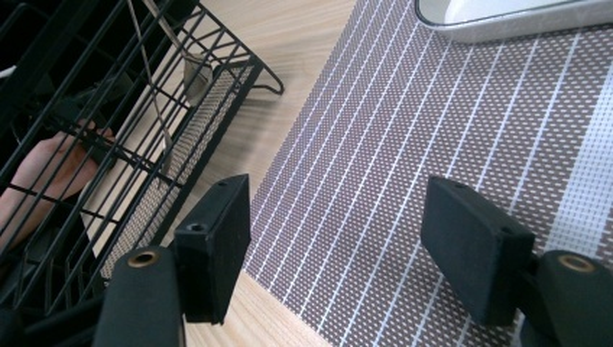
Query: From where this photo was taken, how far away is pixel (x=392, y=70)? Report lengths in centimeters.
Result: Approximately 17.4cm
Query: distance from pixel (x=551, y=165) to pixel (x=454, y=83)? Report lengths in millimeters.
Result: Approximately 57mm
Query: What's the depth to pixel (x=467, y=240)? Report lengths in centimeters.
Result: Approximately 7.4cm
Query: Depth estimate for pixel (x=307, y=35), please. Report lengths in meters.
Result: Approximately 0.261m
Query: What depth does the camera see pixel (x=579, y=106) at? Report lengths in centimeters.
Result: Approximately 10.6cm
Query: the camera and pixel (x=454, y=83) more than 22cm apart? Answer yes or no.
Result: No
